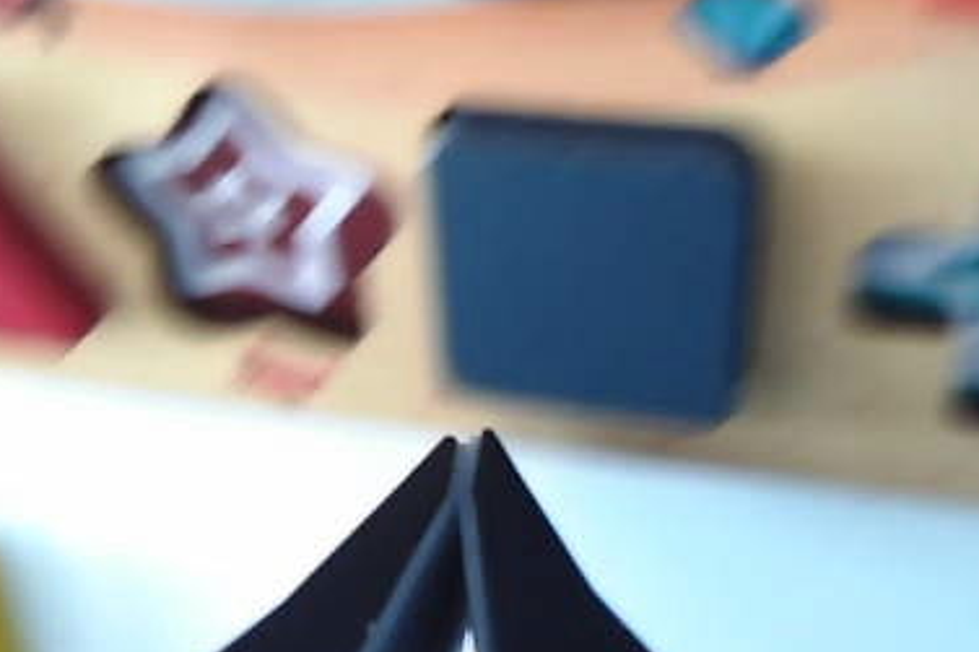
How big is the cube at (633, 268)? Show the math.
Actual size ≈ 3.5 cm
Opposite edges: (435, 252), (753, 279)
Size in pixels = √((753 − 435)² + (279 − 252)²) = 319 px
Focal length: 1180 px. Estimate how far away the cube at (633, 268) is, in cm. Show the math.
Depth = focal length × actual size ÷ size in pixels = 1180 × 3.5 ÷ 319 = 12.9 cm
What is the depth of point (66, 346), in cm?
14.5
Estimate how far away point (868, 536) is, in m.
0.150
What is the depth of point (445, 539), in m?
0.099
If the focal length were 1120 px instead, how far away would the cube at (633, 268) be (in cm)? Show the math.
Depth = focal length × actual size ÷ size in pixels = 1120 × 3.5 ÷ 319 = 12.3 cm
